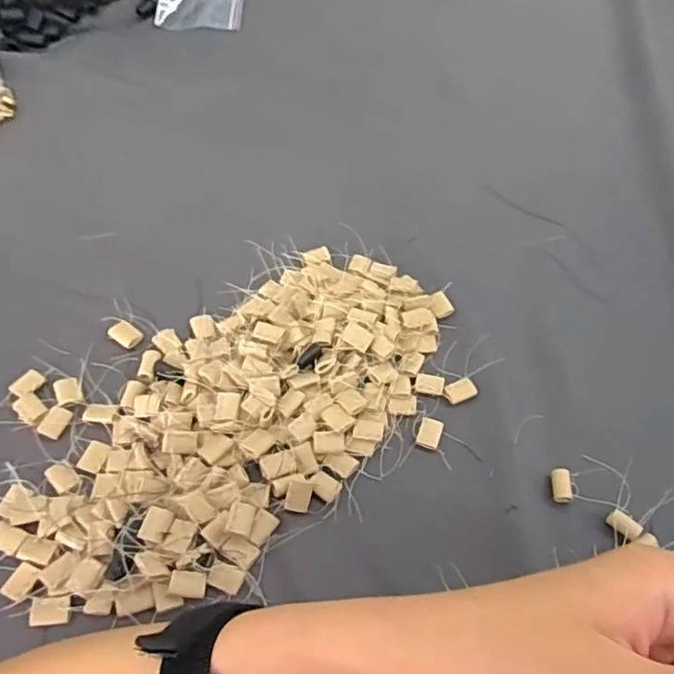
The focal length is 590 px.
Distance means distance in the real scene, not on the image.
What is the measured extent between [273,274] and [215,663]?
0.31 m

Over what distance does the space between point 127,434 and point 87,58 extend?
430 millimetres

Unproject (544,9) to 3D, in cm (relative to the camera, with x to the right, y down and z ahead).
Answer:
(22.7, -34.4, 67.2)

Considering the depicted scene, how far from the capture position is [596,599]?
0.486 ft

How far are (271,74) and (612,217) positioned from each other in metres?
0.36

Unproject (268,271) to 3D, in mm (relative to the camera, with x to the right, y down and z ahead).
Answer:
(-48, -44, 464)

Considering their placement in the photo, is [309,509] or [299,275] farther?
[299,275]

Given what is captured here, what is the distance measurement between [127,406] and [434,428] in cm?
20.4

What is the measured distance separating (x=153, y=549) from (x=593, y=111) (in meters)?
0.54

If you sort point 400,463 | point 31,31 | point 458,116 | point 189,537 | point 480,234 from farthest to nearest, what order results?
point 31,31 > point 458,116 > point 480,234 > point 400,463 > point 189,537

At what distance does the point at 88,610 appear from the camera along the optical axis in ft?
1.09

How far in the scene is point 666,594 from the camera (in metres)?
0.15

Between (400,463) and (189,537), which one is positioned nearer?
(189,537)

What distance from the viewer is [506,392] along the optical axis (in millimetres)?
404

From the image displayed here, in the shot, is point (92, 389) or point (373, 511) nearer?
point (373, 511)

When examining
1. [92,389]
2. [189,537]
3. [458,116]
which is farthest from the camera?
[458,116]

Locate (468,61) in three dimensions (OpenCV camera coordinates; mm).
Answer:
(137, -271, 632)

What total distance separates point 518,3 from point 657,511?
1.861ft

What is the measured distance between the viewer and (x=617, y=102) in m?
0.57

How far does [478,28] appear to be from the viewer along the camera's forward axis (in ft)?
2.16

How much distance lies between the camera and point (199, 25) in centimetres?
68.0

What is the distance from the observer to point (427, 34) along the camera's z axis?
659mm

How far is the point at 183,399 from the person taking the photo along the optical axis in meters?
0.40
